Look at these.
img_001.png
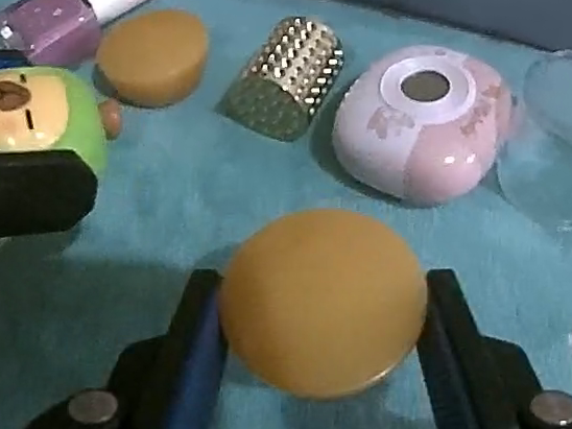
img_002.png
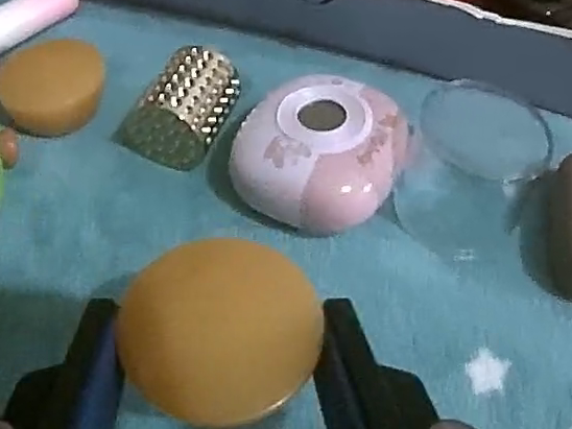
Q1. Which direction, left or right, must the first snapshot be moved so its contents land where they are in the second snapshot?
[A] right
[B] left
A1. [B]

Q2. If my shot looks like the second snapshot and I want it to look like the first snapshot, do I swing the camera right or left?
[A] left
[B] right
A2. [A]

